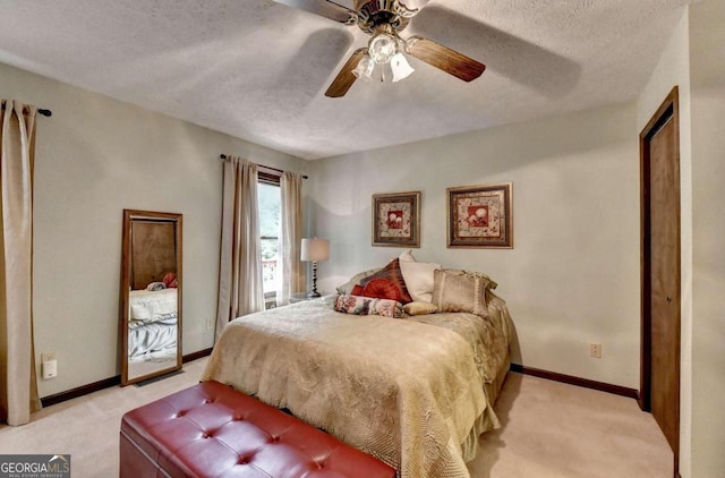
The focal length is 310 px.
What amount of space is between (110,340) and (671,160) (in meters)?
4.27

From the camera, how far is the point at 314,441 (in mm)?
1392

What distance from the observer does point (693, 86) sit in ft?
4.87

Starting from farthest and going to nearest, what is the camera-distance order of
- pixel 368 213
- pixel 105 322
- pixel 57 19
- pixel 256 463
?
pixel 368 213, pixel 105 322, pixel 57 19, pixel 256 463

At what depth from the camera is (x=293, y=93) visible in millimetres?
2461

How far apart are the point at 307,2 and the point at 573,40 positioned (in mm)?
1547

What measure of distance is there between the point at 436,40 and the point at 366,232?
2.47 m

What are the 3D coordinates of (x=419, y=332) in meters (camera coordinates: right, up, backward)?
(0.36, -0.59, -1.97)

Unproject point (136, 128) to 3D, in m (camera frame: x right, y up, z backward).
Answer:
(-2.01, 0.98, -2.77)

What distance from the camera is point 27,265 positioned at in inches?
84.4

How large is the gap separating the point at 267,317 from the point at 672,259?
2574 mm

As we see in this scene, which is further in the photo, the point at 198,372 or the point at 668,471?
the point at 198,372

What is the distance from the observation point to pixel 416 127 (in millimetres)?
3168

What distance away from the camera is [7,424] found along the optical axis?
6.82ft

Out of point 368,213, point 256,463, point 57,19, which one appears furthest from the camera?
point 368,213

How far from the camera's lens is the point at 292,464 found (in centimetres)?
123

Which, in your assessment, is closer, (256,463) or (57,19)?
(256,463)

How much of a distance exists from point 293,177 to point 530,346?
337 centimetres

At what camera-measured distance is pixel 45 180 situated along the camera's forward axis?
2295 millimetres

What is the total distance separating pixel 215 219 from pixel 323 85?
1.93 meters

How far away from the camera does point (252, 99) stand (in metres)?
2.57

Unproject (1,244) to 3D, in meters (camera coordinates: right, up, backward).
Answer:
(-2.40, -0.03, -2.08)
